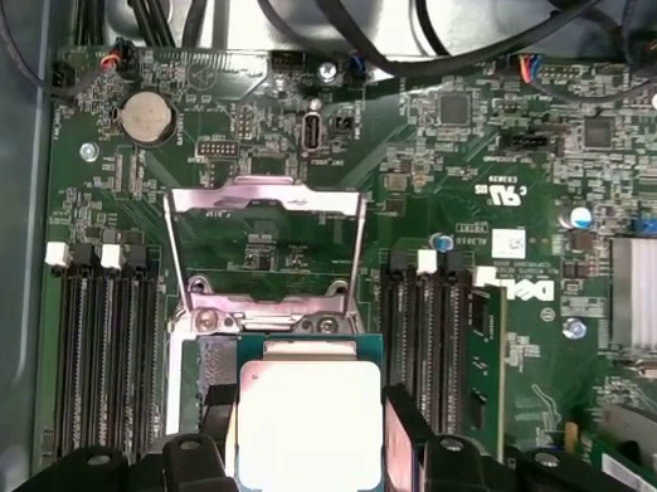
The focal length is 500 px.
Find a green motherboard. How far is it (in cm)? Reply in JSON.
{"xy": [502, 195], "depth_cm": 19.8}
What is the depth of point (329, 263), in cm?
19.7
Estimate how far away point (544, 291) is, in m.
0.196
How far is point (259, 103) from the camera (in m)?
0.201
